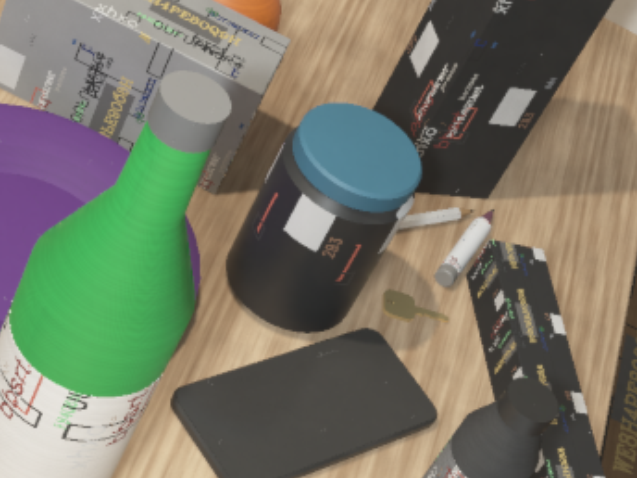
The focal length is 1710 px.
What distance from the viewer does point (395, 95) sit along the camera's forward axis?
1.184 m

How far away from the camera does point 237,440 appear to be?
97.0cm

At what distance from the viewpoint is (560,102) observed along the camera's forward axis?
1330 mm

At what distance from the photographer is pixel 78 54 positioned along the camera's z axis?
1070 mm

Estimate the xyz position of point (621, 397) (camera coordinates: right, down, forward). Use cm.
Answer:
(38.0, 19.9, 213.3)

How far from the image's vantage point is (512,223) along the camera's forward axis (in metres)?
1.207

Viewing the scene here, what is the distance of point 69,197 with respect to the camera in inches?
41.58

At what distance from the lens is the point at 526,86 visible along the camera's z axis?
3.713ft

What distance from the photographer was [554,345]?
1078mm

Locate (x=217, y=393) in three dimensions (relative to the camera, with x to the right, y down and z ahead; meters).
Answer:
(-0.058, 0.089, 0.988)

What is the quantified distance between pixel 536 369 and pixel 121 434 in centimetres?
33.9

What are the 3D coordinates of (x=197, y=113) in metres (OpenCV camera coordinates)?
(-0.048, -0.050, 0.687)

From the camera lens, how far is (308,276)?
1013mm
